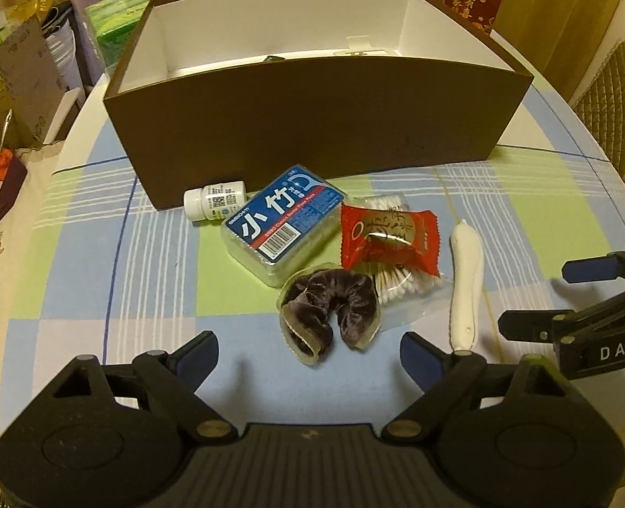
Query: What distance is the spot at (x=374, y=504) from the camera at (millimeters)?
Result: 40 mm
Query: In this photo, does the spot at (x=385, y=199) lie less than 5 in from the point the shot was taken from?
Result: no
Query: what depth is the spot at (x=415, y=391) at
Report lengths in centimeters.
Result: 19.2 cm
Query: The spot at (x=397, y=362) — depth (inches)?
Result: 8.0 in
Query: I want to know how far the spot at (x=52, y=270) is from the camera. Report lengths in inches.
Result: 8.6 in
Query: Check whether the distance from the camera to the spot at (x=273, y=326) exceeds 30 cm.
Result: no
